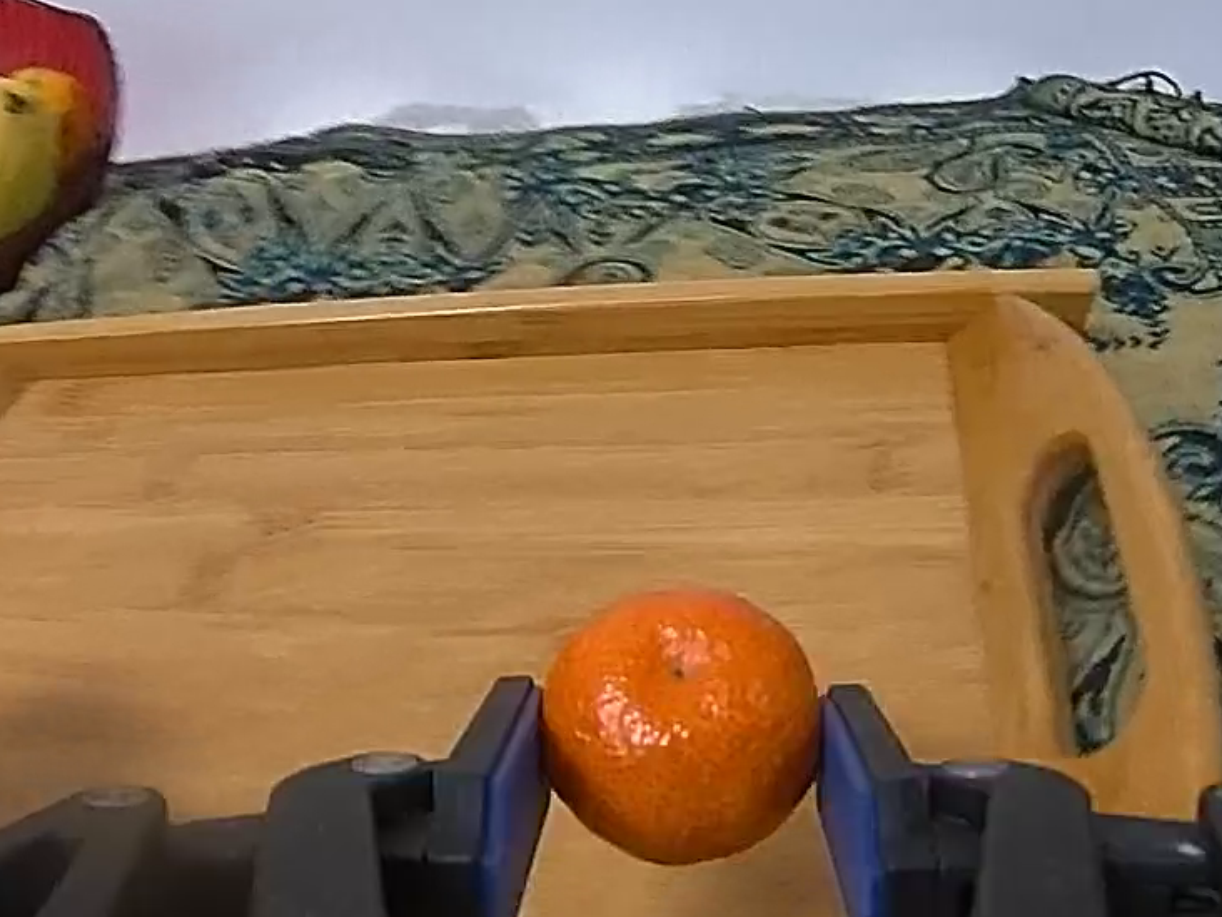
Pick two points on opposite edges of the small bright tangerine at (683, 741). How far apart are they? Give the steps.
Real size ~ 3.2 cm
Edge pixels: (683, 588), (683, 867)
Size in pixels = 867 - 588 = 279 px
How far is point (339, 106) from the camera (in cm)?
69.4
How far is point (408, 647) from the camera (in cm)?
26.0
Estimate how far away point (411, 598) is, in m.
0.273
